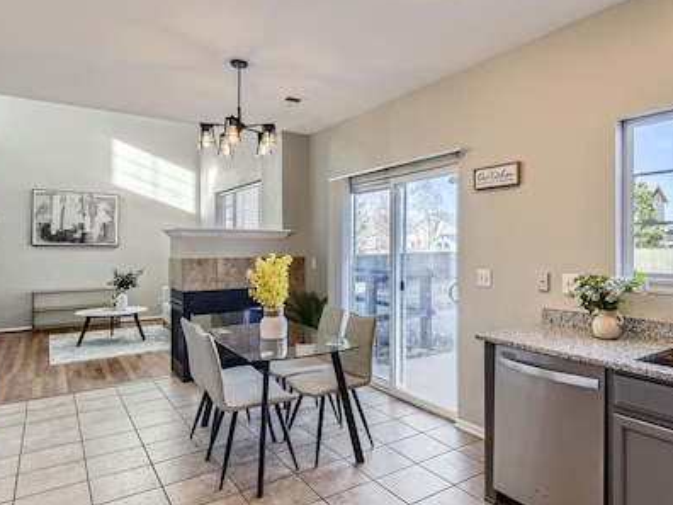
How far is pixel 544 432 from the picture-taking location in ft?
7.08

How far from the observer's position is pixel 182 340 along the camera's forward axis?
4.99 m

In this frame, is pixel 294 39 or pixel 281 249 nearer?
pixel 294 39

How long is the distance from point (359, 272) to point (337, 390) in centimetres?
203

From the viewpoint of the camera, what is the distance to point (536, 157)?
2835mm

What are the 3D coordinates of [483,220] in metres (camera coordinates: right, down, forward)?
(1.03, -0.23, 3.24)

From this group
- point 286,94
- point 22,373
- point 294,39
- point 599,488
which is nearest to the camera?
point 599,488

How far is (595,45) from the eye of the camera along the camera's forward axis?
2.48 meters

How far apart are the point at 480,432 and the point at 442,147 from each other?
6.87 feet

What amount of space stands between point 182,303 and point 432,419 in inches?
110

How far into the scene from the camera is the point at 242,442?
132 inches

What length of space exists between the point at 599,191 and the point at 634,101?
488 millimetres

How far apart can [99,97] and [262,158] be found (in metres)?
2.14

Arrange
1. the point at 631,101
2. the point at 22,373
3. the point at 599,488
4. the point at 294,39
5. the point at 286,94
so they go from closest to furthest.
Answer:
the point at 599,488 → the point at 631,101 → the point at 294,39 → the point at 286,94 → the point at 22,373

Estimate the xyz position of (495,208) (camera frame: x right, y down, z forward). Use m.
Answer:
(1.08, -0.30, 3.14)

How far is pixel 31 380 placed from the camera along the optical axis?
5137 mm

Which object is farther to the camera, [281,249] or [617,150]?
[281,249]

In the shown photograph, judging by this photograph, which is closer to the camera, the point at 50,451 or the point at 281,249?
the point at 50,451

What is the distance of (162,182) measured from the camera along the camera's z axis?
9173 mm

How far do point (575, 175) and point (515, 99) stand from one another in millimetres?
685

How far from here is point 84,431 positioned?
146 inches

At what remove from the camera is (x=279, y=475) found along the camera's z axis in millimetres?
2889

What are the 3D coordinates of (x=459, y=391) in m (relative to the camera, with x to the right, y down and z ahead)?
(0.92, 1.02, 3.47)
